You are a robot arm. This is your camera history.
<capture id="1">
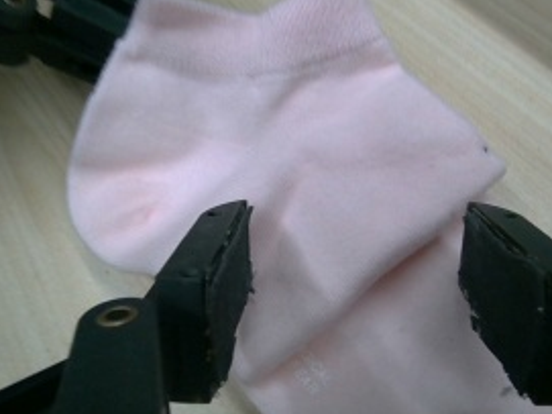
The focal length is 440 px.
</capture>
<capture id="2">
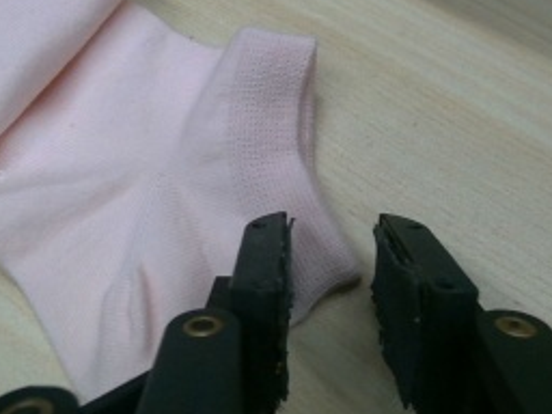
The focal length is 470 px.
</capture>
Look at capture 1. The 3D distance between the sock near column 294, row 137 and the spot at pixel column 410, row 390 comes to 6.6cm.
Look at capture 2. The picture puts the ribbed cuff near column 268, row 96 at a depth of 12.1cm.
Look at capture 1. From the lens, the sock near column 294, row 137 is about 10.3cm away.
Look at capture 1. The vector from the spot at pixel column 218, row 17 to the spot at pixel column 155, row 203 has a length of 4.5cm.
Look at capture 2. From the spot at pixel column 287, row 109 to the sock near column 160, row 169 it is 3.7cm.
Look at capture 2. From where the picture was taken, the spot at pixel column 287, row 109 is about 12.1cm away.
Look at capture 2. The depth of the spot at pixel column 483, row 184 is 11.9cm.
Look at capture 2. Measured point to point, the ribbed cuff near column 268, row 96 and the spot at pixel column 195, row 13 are 4.8cm apart.
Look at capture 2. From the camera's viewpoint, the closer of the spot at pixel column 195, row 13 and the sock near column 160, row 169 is the sock near column 160, row 169.
